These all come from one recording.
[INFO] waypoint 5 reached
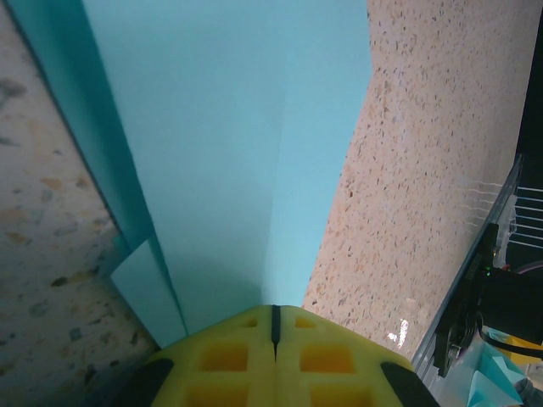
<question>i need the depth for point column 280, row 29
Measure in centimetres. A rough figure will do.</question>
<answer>Approximately 8 cm.</answer>
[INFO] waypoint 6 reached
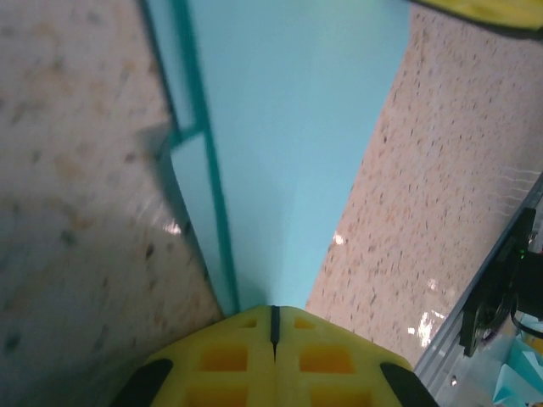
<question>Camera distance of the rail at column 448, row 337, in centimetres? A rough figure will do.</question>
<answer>Approximately 27 cm.</answer>
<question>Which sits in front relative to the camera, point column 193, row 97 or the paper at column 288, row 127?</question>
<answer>Point column 193, row 97.</answer>
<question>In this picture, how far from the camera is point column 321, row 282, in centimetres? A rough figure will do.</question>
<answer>Approximately 12 cm.</answer>
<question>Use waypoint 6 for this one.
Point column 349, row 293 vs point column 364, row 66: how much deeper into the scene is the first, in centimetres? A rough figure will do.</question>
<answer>Approximately 3 cm.</answer>
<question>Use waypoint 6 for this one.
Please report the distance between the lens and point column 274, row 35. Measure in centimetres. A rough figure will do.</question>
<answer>Approximately 8 cm.</answer>
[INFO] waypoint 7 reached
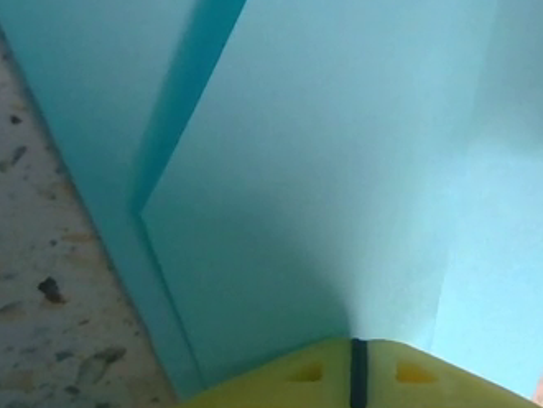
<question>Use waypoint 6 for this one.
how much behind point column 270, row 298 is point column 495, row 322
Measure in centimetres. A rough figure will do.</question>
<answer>Approximately 22 cm.</answer>
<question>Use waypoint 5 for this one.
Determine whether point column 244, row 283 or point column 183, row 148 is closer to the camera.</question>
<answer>Point column 183, row 148.</answer>
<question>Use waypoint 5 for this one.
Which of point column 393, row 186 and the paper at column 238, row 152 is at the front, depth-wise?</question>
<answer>The paper at column 238, row 152.</answer>
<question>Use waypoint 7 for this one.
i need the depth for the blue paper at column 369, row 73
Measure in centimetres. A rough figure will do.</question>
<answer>Approximately 8 cm.</answer>
